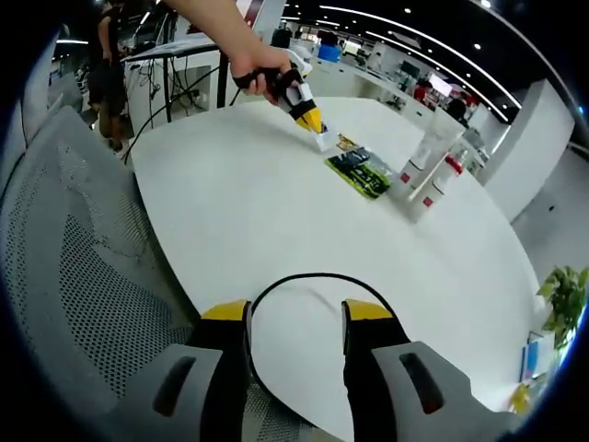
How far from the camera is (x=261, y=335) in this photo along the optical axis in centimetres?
16.3

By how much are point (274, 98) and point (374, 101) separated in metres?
0.890

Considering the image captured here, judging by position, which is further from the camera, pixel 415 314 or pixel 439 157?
pixel 439 157

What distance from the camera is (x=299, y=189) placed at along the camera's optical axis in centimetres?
29.9

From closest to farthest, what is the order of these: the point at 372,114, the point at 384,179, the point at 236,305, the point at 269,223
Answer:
the point at 236,305, the point at 269,223, the point at 384,179, the point at 372,114

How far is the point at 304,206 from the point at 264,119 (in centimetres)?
28.0

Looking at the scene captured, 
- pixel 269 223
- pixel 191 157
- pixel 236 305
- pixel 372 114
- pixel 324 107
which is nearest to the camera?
pixel 236 305

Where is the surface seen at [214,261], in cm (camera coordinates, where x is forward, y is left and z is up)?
(19.8, 9.0, -4.8)

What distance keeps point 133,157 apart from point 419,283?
53.1 cm

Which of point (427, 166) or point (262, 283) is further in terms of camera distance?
point (427, 166)

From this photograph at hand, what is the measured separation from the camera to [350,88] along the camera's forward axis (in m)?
2.225

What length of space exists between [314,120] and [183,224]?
27.6 cm

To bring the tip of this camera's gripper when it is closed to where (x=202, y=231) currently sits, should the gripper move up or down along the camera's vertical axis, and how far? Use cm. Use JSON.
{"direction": "up", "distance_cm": 3.8}

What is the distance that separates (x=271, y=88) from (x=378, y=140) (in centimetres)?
36.7

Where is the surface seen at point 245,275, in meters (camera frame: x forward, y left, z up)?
(0.197, 0.055, -0.062)

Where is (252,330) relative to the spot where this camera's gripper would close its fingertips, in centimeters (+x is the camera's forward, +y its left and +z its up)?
(3.6, 5.4, -5.4)

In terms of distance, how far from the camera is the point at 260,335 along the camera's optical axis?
0.162 metres

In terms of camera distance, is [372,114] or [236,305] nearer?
[236,305]

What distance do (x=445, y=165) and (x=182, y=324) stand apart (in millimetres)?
412

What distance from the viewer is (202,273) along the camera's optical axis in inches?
7.31

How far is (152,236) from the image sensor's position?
199 millimetres

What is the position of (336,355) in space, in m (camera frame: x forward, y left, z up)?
(0.162, -0.041, -0.144)

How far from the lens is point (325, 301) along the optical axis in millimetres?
199

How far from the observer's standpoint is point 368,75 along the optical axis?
7.192 feet

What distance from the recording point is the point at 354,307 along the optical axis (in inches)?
3.71

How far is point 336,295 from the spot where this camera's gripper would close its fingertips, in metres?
0.092

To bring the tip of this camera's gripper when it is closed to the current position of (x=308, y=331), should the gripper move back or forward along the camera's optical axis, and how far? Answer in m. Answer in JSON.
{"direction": "forward", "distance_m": 0.047}
